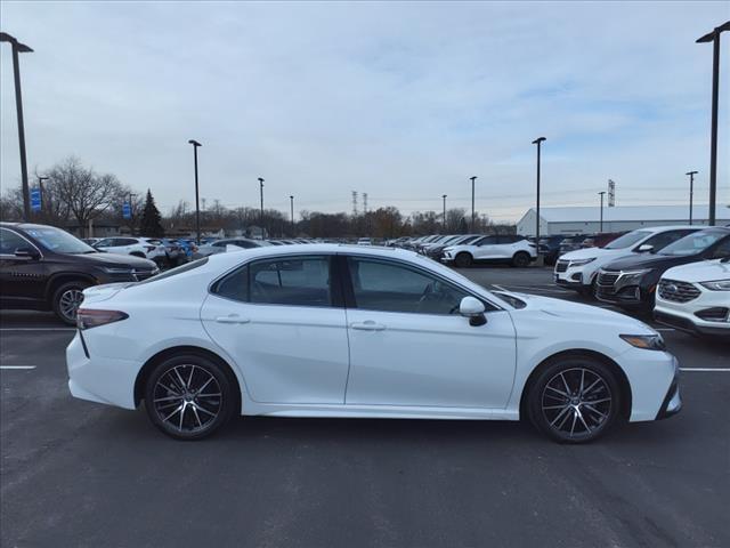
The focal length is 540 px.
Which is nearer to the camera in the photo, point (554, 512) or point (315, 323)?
point (554, 512)

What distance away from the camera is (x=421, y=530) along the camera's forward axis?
117 inches

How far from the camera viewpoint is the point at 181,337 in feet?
13.4

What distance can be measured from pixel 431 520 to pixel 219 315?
2122 millimetres

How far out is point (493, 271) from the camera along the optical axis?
79.3ft

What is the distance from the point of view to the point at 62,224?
67.2 metres

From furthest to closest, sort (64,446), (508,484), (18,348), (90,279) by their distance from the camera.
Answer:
(90,279)
(18,348)
(64,446)
(508,484)

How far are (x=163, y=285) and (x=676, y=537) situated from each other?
151 inches

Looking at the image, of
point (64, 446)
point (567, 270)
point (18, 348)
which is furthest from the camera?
point (567, 270)

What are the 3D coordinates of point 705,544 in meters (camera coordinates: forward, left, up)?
(2.83, -1.80, -1.42)

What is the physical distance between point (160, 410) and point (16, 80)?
16.5 meters

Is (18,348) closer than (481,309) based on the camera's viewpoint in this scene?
No

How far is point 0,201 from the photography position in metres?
69.4

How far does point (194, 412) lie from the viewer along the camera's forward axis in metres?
4.16

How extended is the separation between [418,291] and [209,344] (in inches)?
64.8

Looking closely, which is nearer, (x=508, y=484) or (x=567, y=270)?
(x=508, y=484)

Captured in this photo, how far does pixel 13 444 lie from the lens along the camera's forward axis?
166 inches

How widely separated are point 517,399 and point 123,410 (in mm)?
3504

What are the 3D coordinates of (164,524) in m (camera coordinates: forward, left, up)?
(3.04, 1.13, -1.42)

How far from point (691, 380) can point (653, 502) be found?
3.18m

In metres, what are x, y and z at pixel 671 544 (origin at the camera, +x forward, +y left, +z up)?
(2.84, -1.62, -1.43)

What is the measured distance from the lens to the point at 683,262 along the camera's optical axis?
9.29 metres

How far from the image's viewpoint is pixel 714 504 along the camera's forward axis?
326 cm
